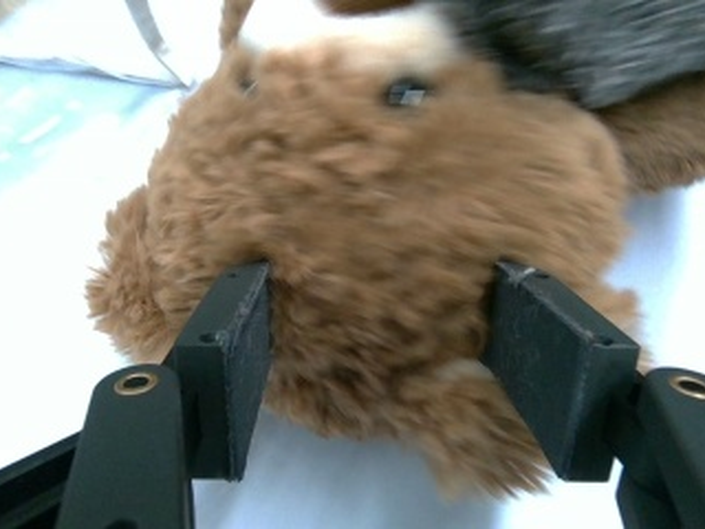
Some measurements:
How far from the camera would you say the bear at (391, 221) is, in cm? 9.6
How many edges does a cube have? Twelve edges
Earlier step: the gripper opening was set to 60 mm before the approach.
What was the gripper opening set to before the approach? 60 mm
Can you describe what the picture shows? A black gripper is positioned around a fluffy plush animal lying on a pale surface, in a slightly blurry close-up.
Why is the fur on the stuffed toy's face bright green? The fur on the stuffed toy's face is brown, not bright green.
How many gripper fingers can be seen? Two gripper fingers can be seen.
